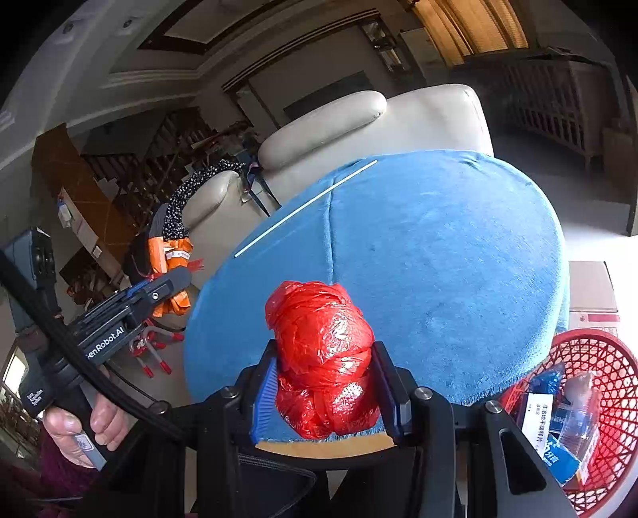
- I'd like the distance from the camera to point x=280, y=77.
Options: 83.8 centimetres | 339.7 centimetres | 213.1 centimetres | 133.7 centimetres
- 339.7 centimetres
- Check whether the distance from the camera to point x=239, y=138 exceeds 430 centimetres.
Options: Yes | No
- No
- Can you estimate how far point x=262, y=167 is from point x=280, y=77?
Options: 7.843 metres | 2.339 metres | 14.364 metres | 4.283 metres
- 4.283 metres
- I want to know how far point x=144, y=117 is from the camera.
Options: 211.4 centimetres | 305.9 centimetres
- 305.9 centimetres
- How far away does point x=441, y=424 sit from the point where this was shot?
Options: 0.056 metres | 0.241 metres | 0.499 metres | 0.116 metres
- 0.056 metres
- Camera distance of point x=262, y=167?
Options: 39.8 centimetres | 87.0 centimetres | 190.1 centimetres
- 87.0 centimetres
